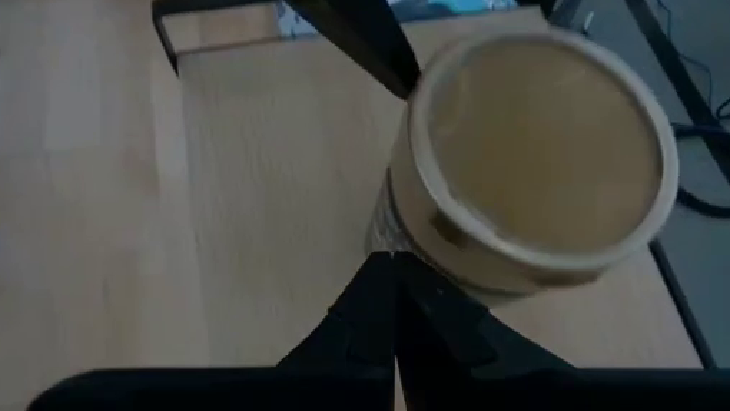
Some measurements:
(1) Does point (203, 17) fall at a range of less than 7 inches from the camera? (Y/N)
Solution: N
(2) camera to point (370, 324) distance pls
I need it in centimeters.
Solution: Roughly 7.0 centimeters
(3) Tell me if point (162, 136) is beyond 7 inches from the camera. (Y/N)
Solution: Y
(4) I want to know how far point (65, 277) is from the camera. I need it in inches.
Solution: Roughly 12.8 inches
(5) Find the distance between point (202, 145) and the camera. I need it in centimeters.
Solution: Roughly 21.1 centimeters
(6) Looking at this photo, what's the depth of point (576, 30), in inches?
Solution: Roughly 57.7 inches
